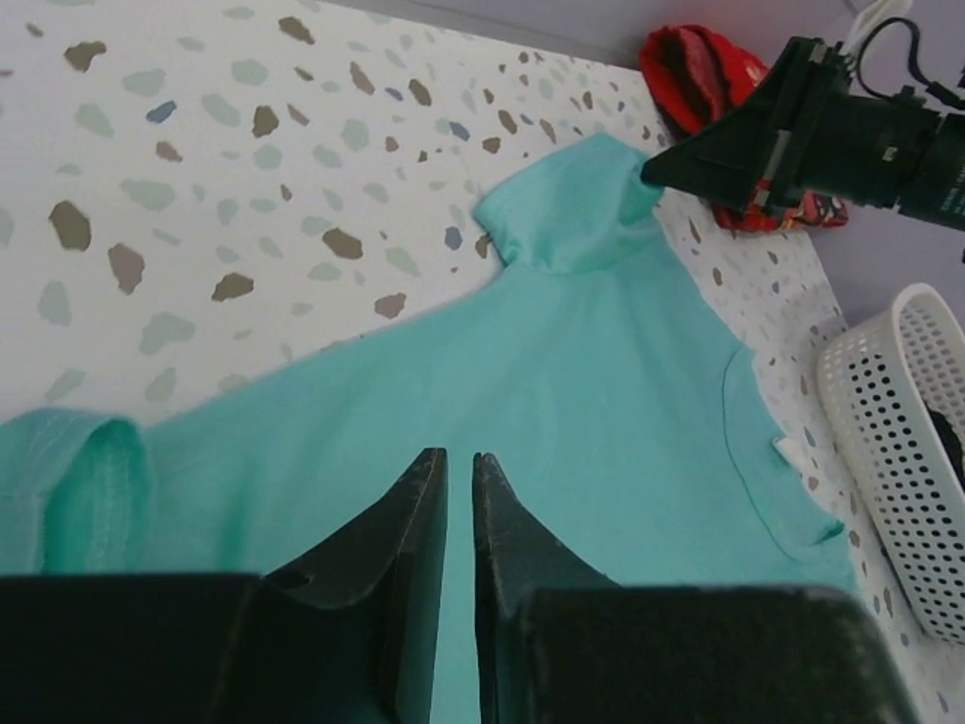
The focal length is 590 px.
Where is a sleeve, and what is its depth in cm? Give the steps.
Pixel: (570, 214)
Edges: (544, 158), (604, 266)
Apparent span = sqrt((604 - 544)^2 + (266 - 158)^2) = 124 px
Actual span ≈ 8.6 cm
Depth = focal length * actual span / apparent span = 590 * 8.6 / 124 = 40.9 cm
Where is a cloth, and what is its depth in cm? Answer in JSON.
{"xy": [698, 74], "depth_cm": 52.7}
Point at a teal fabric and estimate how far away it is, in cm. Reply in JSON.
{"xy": [591, 370], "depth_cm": 38.0}
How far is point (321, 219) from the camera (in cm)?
29.0
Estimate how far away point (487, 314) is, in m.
0.339
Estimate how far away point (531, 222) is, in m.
0.380
